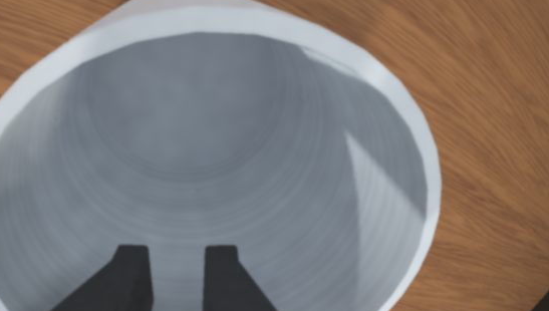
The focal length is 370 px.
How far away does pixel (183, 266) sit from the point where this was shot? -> roughly 116 millimeters
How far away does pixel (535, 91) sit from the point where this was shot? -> roughly 217 millimeters
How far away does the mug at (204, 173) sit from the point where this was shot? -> roughly 169 millimeters
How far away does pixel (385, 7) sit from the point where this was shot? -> roughly 164 millimeters
